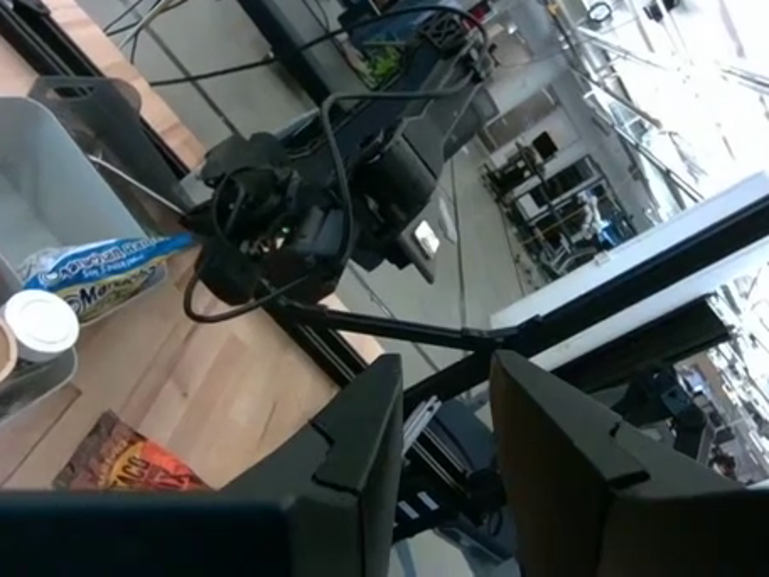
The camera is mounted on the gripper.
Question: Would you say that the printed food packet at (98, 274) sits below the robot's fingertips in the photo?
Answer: no

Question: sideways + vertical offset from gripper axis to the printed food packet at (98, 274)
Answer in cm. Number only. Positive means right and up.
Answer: -22.7, -7.6

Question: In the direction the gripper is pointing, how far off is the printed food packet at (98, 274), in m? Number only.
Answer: 0.273

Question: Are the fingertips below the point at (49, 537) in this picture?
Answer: no

